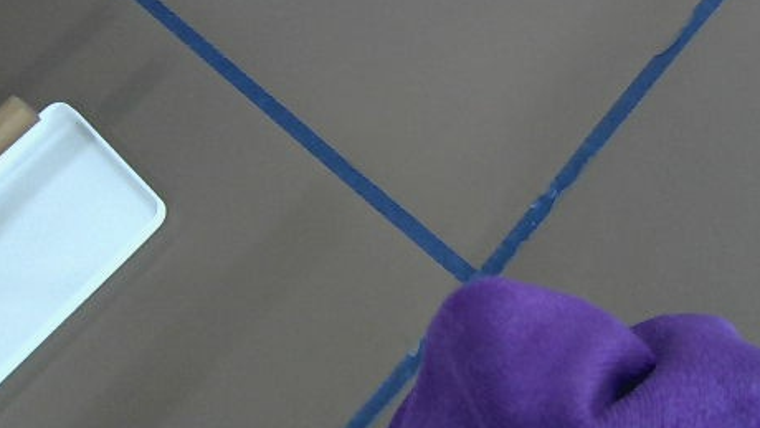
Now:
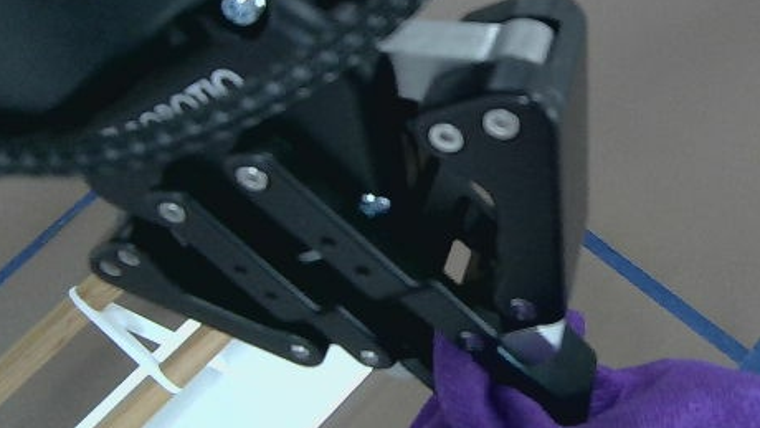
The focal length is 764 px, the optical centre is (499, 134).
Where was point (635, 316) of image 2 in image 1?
[366, 237]
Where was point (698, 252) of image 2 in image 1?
[438, 169]
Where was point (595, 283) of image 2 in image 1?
[330, 203]
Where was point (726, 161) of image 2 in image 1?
[479, 74]
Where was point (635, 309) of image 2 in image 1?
[367, 230]
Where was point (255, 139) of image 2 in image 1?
moved
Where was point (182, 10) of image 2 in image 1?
moved
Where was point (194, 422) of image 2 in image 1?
out of view
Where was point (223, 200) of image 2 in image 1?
moved
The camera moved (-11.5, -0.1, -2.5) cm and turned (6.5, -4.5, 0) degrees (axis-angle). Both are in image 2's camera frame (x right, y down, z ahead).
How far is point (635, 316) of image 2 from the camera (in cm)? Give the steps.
In image 1: (366, 237)
Lens distortion: small
With the camera's turn undone = (366, 237) rotated by (-6.5, 4.5, 0) degrees = (425, 325)
Shift in x = 425 - 635 = -210 px
Pixels from centre = 425 - 499 = -74 px
Depth = (focal length * move right - pixels from centre * move ahead) / shift = (764 * (-11.5) - (-74) * (-2.5)) / (-210) = (-8786 - 185) / (-210) = -8971 / (-210) = 42.7 cm
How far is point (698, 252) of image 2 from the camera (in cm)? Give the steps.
In image 1: (438, 169)
Lens distortion: small
With the camera's turn undone = (438, 169) rotated by (-6.5, 4.5, 0) degrees = (498, 256)
Shift in x = 498 - 698 = -200 px
Pixels from centre = 498 - 499 = -1 px
Depth = (focal length * move right - pixels from centre * move ahead) / shift = (764 * (-11.5) - (-1) * (-2.5)) / (-200) = (-8786 - 2.5) / (-200) = -8788.5 / (-200) = 43.9 cm
